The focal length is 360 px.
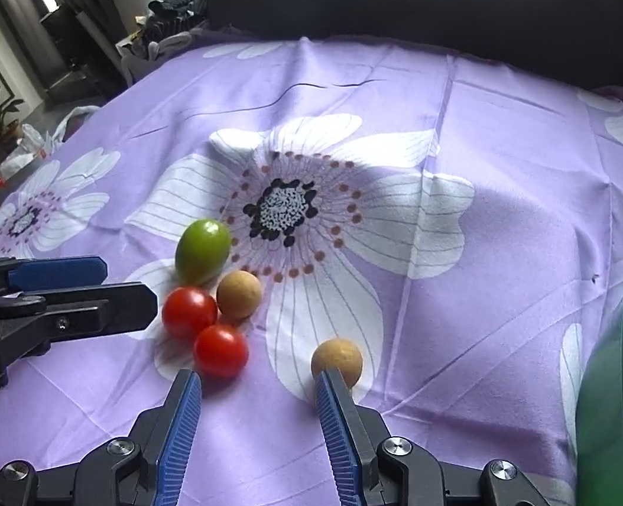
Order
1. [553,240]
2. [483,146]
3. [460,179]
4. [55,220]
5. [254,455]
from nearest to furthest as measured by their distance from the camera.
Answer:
1. [254,455]
2. [553,240]
3. [460,179]
4. [483,146]
5. [55,220]

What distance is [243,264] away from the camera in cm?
23.1

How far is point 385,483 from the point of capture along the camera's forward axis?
6.9cm

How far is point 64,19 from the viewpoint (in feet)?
2.877

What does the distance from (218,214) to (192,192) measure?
0.029m

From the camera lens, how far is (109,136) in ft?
1.291

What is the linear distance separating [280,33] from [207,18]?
199 mm

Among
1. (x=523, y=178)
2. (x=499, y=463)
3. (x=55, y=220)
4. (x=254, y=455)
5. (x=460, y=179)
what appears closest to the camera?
(x=499, y=463)

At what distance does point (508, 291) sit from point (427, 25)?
0.450 metres

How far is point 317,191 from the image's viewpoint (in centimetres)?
23.7

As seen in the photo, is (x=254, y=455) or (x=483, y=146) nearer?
(x=254, y=455)

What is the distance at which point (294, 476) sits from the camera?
14.2 centimetres

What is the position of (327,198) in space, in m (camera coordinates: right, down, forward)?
(0.010, -0.035, 0.233)

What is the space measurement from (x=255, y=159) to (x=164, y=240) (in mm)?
87

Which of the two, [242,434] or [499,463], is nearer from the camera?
[499,463]

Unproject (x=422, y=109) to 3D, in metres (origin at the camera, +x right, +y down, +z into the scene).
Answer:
(0.105, -0.133, 0.309)

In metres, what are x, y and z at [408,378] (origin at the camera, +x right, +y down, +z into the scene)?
(0.048, 0.060, 0.166)

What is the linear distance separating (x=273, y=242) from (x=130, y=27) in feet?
3.795

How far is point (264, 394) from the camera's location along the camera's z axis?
0.571 feet

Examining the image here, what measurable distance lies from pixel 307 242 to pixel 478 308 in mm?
109

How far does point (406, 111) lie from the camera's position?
12.24 inches

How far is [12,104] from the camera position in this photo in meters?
1.567

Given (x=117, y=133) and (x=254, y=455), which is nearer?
(x=254, y=455)
